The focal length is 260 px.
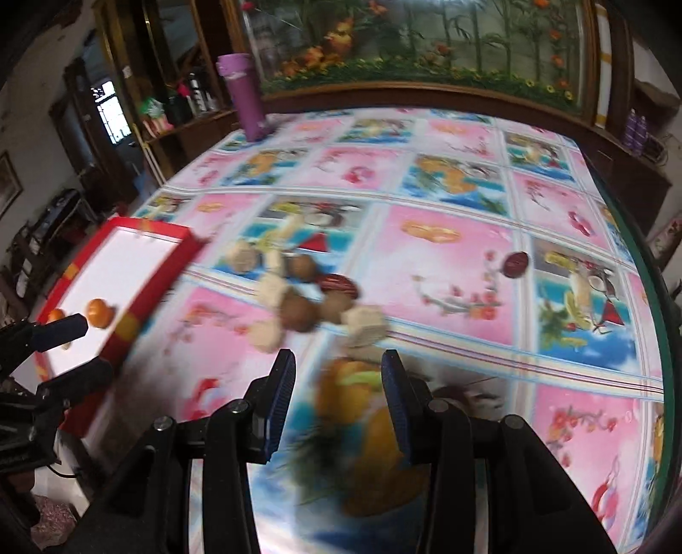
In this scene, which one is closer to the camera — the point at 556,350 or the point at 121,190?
the point at 556,350

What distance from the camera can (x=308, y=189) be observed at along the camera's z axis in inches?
11.80

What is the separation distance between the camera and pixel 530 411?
4.53 inches

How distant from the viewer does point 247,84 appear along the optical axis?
1.294 feet

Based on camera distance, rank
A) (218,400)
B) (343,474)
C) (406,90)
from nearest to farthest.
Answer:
(343,474) → (218,400) → (406,90)

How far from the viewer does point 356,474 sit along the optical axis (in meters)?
0.115

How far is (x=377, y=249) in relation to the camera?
0.217 meters

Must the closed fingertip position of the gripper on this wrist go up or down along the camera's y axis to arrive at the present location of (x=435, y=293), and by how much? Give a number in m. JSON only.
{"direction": "up", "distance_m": 0.032}

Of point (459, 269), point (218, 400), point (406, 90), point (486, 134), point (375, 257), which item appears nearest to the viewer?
point (218, 400)

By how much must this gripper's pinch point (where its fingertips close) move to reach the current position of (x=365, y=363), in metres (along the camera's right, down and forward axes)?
(0.016, 0.010, 0.028)

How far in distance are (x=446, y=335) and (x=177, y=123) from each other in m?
1.923

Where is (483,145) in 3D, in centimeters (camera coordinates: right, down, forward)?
(23.4, -22.9, 33.0)

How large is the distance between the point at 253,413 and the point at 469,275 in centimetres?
17.8

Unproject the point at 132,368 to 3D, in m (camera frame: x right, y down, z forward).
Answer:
(-0.185, 0.073, 0.175)

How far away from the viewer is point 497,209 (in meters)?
0.230

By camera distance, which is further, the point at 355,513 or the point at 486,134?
the point at 486,134

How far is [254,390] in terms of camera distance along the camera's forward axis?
0.284 feet

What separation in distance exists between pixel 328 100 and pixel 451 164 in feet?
3.535

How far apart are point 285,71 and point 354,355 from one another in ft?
4.988

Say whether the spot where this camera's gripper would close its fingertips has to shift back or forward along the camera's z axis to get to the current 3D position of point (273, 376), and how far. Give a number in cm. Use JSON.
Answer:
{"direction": "back", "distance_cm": 3.4}

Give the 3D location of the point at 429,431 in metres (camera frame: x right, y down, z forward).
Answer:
(0.028, 0.044, 0.068)

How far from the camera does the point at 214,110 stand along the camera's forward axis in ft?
4.097

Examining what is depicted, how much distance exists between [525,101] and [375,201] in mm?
1162

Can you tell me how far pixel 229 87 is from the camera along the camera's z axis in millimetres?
395

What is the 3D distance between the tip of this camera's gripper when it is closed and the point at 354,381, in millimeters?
31

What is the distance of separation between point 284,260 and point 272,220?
9.0cm

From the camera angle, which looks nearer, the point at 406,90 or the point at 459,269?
the point at 459,269
